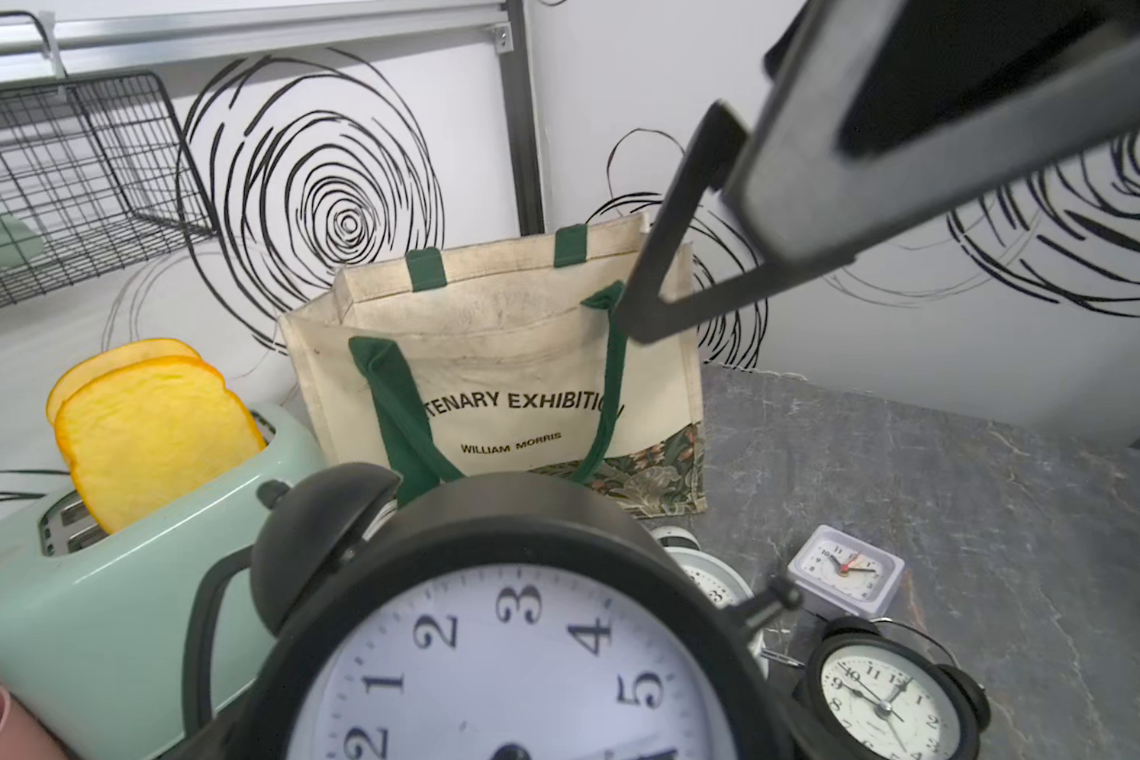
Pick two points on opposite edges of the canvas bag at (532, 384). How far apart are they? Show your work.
Physical size ≈ 32.0 cm
Opposite edges: (311, 419), (698, 358)
Size in the image = √((698 − 311)² + (419 − 358)²) = 392 px
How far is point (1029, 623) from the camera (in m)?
0.357
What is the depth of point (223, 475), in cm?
35.3
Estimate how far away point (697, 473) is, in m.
0.475
